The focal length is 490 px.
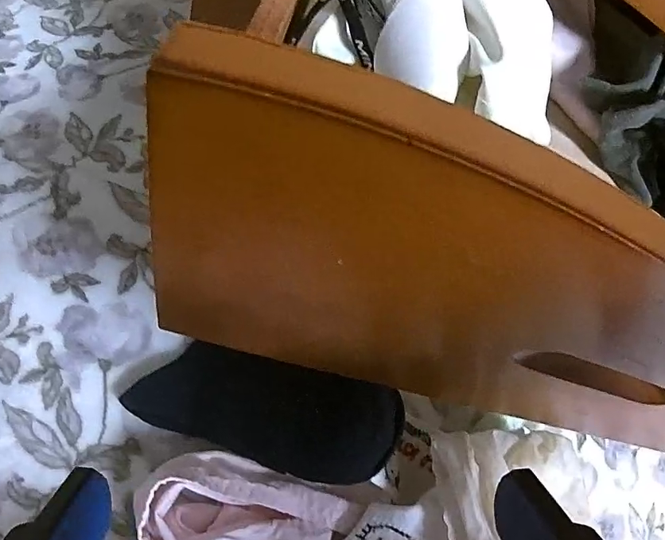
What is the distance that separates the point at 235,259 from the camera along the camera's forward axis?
0.474 feet

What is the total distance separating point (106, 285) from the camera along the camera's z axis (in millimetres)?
324

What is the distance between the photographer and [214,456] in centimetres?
27.4

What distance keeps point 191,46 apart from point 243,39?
1.1 centimetres

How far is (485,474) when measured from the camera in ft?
0.80

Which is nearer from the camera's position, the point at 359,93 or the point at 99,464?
the point at 359,93

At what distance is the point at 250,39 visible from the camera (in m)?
0.09

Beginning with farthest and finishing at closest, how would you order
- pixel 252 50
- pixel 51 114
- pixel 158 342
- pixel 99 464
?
pixel 51 114, pixel 158 342, pixel 99 464, pixel 252 50

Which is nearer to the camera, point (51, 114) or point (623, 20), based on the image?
point (623, 20)

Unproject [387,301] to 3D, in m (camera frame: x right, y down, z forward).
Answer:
(0.018, 0.010, 0.154)

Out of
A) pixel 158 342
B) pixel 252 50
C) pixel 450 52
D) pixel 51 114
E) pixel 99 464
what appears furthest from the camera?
pixel 51 114

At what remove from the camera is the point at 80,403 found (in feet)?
0.93

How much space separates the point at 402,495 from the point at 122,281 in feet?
0.80

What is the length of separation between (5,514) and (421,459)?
0.28 meters

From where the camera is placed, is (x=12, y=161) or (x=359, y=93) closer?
(x=359, y=93)

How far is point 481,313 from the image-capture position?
15.0cm

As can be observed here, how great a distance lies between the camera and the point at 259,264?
14.4 cm

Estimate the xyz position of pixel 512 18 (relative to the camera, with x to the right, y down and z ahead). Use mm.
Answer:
(86, -122, 199)

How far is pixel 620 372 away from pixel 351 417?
6.42 inches

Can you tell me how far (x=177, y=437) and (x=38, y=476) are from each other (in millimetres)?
100

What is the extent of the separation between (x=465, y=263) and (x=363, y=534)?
0.669ft

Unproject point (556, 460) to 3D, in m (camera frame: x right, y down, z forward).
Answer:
(0.137, 0.109, 0.256)

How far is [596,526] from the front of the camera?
35.5cm
